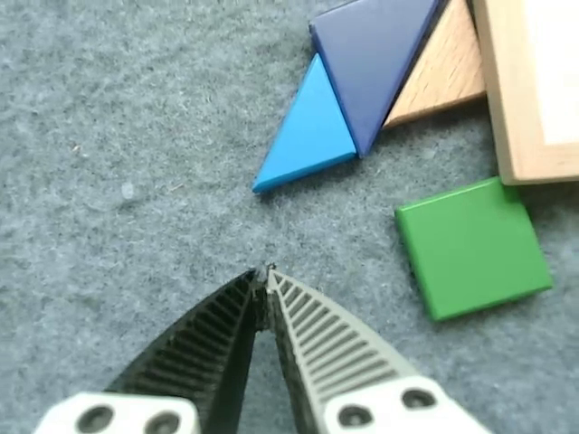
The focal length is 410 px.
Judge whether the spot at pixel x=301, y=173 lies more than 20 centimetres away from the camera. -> no
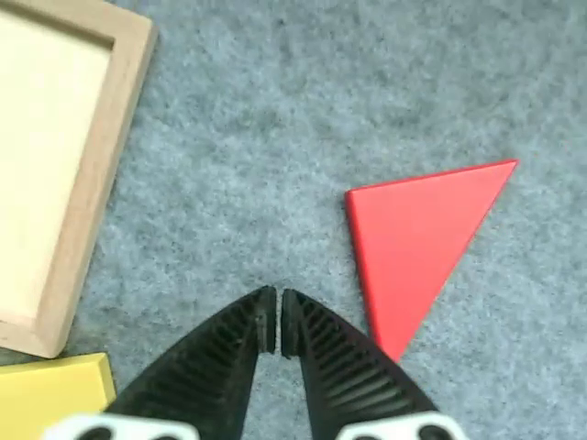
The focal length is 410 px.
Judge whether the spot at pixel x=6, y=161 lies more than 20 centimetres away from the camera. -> no
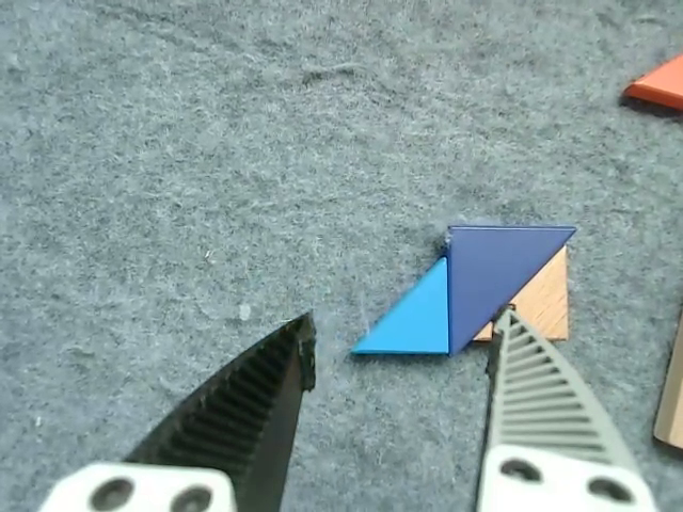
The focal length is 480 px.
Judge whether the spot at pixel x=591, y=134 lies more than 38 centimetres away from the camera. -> no
